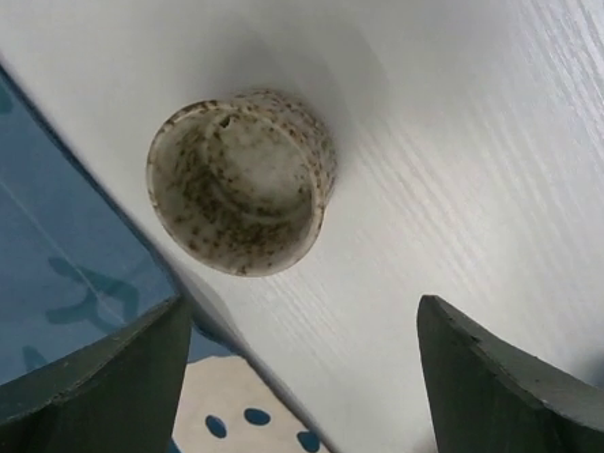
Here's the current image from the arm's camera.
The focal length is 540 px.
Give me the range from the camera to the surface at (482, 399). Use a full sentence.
The surface at (482, 399) appears at a camera distance of 9.4 centimetres.

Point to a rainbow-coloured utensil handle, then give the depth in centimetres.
I don't see the rainbow-coloured utensil handle anywhere in the frame.

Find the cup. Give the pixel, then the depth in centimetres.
(241, 178), 23.6 centimetres

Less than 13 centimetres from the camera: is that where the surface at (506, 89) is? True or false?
false

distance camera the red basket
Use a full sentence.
The camera can't see the red basket from here.

